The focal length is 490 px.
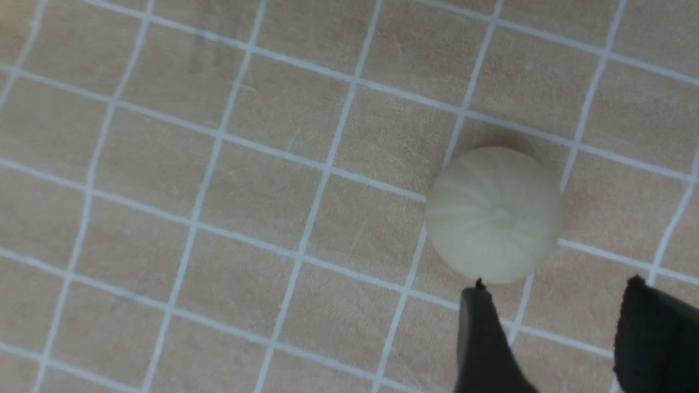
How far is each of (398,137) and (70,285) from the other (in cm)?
16.0

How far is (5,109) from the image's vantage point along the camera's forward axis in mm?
222

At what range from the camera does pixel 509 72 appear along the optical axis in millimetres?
211

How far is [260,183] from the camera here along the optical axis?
0.708 feet

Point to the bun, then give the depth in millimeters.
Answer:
(493, 214), 177 millimeters

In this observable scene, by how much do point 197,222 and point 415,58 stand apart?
118 mm

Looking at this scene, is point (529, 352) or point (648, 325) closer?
point (648, 325)

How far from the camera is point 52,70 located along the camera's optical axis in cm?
22.2

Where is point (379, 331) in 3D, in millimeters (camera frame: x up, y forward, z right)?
(-55, 214, 9)

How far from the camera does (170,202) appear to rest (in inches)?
8.56

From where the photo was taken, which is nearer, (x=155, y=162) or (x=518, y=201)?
(x=518, y=201)

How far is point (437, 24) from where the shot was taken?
212 millimetres

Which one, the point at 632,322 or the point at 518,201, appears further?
the point at 518,201

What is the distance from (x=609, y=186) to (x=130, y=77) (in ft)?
0.69

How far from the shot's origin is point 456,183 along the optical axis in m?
0.18

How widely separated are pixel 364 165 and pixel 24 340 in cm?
17.2

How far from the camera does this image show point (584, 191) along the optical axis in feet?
0.69

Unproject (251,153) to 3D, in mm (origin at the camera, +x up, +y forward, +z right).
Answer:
(23, 216, -47)
